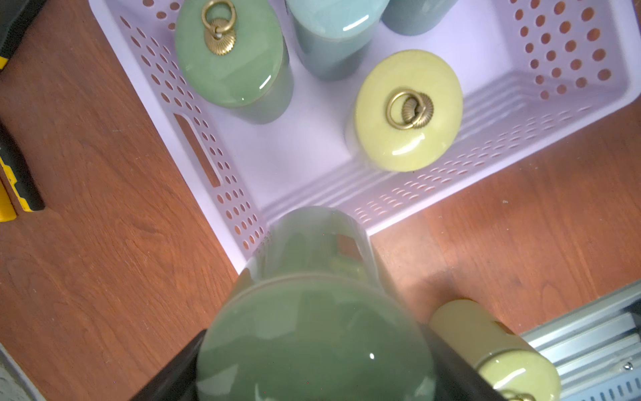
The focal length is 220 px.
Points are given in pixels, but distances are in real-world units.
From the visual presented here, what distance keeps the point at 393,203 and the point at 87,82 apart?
14.17 inches

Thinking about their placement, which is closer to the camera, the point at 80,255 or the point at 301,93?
the point at 301,93

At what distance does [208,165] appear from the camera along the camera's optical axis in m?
0.227

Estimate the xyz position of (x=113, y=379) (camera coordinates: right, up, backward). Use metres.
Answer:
(-0.285, -0.229, -0.315)

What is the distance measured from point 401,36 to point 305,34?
0.125 m

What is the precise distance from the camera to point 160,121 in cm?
18.0

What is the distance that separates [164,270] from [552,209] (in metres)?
0.476

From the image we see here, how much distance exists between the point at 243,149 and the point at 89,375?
1.225 ft

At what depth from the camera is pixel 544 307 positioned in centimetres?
27.9

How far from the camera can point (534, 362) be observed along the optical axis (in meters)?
0.191

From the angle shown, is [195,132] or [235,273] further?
[235,273]

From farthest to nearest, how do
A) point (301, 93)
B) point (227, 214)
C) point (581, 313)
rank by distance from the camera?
point (581, 313) > point (301, 93) > point (227, 214)

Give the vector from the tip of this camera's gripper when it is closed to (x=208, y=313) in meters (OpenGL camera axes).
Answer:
(-0.141, -0.082, -0.200)

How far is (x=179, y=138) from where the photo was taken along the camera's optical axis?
0.184 metres

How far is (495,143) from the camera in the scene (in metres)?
0.216

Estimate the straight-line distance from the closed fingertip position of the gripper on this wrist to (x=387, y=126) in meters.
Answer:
0.136

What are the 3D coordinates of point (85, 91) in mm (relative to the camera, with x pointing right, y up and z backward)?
(-265, 124, -258)

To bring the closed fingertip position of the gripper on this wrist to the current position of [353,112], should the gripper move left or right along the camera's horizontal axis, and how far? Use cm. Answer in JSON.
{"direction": "right", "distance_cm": 2.9}

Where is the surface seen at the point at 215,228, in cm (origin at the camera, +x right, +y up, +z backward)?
(-8.5, -1.8, -19.1)

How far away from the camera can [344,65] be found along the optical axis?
21.0 cm

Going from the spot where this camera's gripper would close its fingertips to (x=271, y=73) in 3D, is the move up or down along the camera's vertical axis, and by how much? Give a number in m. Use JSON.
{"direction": "up", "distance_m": 0.143}

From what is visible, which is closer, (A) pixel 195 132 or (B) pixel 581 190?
(A) pixel 195 132

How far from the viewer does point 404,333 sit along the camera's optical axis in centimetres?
6.7

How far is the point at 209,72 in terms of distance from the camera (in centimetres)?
16.5

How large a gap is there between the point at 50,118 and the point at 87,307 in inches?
8.92

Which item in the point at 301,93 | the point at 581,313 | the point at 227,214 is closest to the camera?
the point at 227,214
